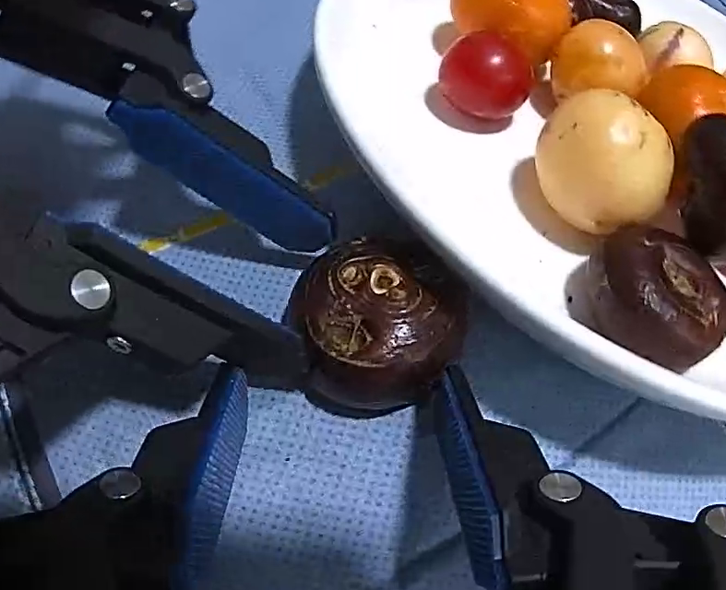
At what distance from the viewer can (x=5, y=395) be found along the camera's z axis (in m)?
0.121

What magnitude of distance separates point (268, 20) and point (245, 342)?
17.3 cm

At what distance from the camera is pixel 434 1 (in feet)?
0.716

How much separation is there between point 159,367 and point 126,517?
0.038 m

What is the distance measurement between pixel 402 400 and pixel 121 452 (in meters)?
0.066

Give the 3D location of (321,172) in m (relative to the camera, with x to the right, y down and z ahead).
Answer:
(-0.013, -0.038, 0.175)

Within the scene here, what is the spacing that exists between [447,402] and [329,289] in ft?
0.119

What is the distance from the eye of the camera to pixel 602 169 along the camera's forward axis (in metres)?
0.139

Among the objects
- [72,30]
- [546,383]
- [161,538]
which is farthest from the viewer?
[546,383]

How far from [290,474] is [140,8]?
0.116 metres

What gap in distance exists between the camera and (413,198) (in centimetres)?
11.9

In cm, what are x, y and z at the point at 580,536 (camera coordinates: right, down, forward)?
(3.0, 3.4, 6.9)

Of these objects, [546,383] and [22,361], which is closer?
[22,361]

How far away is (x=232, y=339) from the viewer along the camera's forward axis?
0.359 feet

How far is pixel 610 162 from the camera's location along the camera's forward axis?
5.41 inches

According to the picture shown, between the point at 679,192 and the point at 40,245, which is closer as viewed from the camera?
the point at 40,245

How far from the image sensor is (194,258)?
0.497ft

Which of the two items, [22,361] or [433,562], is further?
[433,562]

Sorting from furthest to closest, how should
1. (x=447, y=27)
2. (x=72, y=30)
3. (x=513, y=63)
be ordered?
(x=447, y=27) → (x=513, y=63) → (x=72, y=30)

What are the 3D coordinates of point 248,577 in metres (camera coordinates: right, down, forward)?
(-0.024, 0.061, 0.109)

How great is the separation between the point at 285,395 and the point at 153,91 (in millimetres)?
77

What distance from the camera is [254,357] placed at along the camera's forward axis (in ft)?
0.378

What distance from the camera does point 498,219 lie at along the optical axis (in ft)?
0.530
